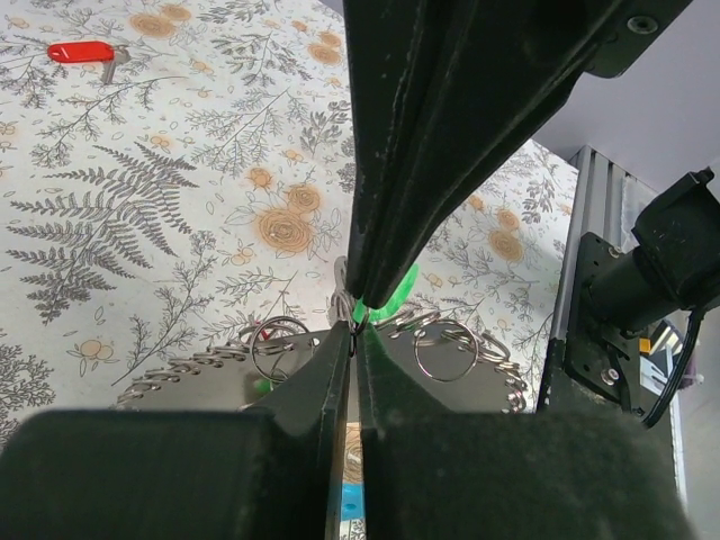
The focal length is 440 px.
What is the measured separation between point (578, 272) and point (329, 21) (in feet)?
1.419

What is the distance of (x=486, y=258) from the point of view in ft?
1.343

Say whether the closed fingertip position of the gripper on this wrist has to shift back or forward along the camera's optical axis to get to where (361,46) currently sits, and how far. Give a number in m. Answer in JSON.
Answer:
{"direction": "back", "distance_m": 0.076}

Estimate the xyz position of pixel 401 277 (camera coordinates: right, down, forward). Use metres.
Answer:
(0.010, 0.000, 0.109)

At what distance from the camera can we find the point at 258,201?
34.4cm

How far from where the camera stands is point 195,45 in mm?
428

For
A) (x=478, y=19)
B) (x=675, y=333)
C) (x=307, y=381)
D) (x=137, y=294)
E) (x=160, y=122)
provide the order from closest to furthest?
(x=478, y=19) < (x=307, y=381) < (x=137, y=294) < (x=160, y=122) < (x=675, y=333)

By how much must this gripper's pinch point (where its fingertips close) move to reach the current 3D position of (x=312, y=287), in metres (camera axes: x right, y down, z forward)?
(-0.033, -0.010, 0.169)

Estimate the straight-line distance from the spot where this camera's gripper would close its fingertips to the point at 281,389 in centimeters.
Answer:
6.1

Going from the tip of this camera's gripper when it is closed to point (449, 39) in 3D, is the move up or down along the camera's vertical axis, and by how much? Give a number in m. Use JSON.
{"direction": "up", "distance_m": 0.055}

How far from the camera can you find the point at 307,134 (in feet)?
1.360

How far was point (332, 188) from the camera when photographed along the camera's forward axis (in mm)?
385

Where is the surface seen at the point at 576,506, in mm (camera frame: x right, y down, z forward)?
(15, 16, 30)

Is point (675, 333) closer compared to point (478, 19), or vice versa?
point (478, 19)

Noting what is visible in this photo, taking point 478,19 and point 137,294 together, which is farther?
point 137,294

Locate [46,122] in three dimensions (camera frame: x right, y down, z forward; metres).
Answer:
(-0.229, -0.111, 0.313)

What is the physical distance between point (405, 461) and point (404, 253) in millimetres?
70

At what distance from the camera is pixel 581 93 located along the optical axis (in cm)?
59.6

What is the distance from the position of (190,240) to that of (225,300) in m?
0.053

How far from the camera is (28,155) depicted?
0.292 metres

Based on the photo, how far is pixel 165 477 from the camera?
0.103ft

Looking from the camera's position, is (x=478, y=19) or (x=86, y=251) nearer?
(x=478, y=19)

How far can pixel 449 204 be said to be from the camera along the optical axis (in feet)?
0.384

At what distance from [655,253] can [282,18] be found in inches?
18.58

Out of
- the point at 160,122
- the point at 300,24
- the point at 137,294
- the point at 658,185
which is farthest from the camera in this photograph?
the point at 658,185

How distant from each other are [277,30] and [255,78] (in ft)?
0.353

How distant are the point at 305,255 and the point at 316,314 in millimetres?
50
